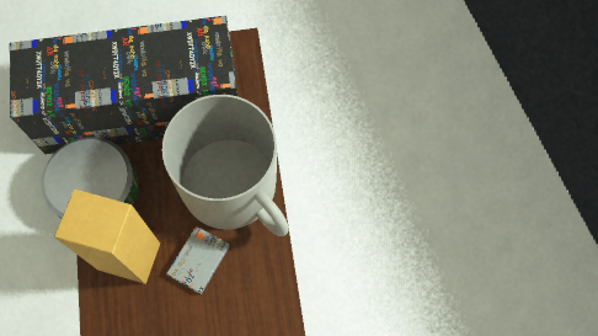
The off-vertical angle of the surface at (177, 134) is 0 deg.
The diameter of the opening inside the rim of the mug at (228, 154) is 9 cm.
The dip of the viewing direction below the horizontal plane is 70 deg.
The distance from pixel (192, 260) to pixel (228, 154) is 11 cm.
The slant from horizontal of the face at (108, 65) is 0 deg.
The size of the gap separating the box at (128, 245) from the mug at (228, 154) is 4 cm.
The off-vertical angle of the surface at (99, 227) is 90 deg.
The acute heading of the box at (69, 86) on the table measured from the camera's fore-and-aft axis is 78 deg.
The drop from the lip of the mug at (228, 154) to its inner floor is 9 cm.
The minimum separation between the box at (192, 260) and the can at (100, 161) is 6 cm.
